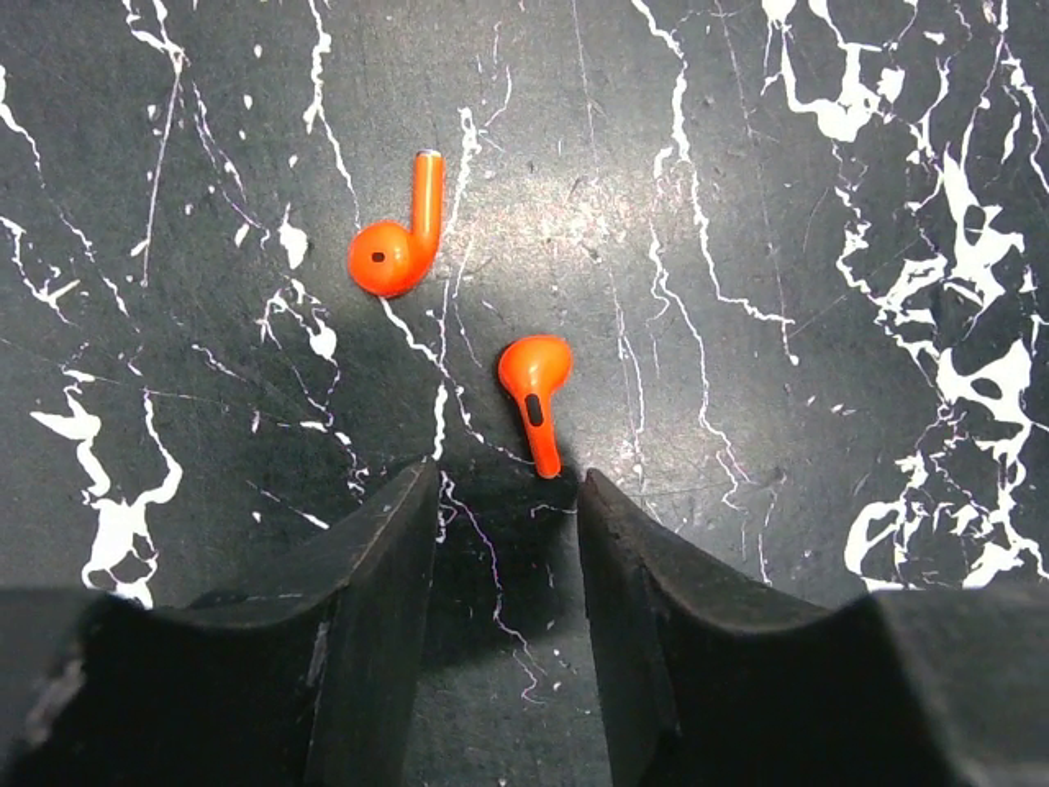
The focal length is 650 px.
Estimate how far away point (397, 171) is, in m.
0.141
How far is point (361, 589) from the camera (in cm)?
7.8
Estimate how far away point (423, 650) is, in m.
0.157
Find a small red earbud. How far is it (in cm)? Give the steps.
Position in the image: (390, 258)
Edges: (364, 289), (443, 184)
Apparent size = √((443 − 364)² + (289 − 184)²) = 131 px
Actual size ≈ 2.9 cm
Distance = focal length × actual size ÷ apparent size = 650 × 2.9 ÷ 131 = 14.4 cm
